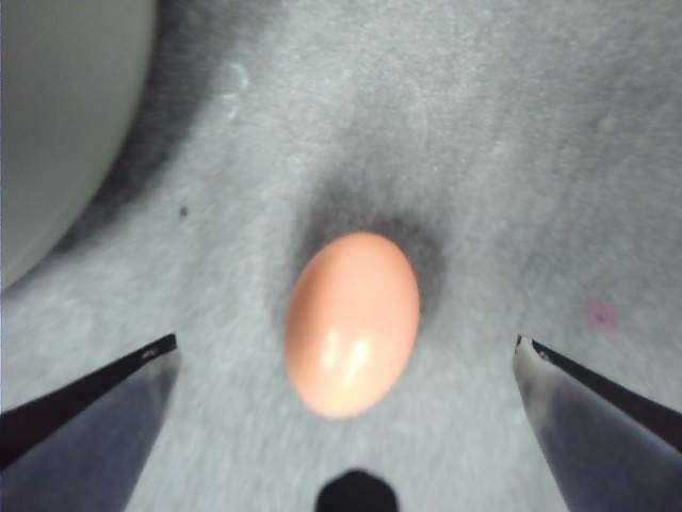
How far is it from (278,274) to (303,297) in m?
0.03

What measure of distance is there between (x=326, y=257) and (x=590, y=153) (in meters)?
0.10

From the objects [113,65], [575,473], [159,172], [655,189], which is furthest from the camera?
[159,172]

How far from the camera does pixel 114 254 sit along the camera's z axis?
0.19 meters

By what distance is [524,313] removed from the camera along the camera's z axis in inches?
6.85

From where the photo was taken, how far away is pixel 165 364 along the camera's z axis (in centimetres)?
11.6

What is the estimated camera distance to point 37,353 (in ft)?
0.64

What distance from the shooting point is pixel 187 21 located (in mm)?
198

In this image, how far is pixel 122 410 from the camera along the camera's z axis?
9.9 centimetres

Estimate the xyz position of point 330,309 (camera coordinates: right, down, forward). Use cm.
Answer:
(-0.6, 1.7, 15.0)

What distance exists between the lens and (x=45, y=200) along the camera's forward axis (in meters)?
0.15

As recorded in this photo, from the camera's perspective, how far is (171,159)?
194 millimetres

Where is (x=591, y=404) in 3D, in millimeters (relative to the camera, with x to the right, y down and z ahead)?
(49, 31, 98)

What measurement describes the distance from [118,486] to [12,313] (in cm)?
13.4

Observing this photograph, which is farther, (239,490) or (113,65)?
(239,490)

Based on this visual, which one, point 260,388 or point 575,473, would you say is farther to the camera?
point 260,388

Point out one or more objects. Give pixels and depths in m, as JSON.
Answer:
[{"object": "egg", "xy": [352, 323], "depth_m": 0.148}]

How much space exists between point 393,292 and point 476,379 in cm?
5.2
